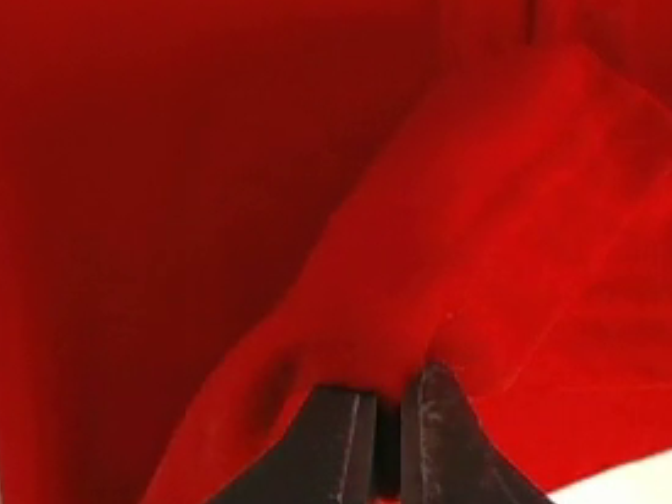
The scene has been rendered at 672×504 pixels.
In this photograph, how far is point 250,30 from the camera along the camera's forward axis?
0.689 feet

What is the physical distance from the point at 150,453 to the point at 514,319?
0.10 meters

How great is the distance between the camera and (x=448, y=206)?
15.4cm

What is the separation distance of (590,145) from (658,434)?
0.18 meters

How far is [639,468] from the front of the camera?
34.1cm

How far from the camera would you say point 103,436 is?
221 millimetres

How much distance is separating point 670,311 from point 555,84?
0.255 ft

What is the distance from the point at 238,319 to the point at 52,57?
0.07 meters

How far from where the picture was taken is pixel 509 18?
0.806ft

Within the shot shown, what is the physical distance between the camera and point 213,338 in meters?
0.23

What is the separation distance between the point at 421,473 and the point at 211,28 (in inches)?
5.10

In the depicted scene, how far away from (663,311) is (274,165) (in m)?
0.09

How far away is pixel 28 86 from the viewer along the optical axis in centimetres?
18.9

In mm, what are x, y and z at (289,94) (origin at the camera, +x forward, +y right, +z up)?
(220, -9, 33)

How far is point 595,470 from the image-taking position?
1.032ft

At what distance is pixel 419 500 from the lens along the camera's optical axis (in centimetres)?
9.2

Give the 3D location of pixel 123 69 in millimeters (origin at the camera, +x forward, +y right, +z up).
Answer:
(197, -39, 34)

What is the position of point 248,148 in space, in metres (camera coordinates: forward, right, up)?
(0.219, -0.018, 0.021)
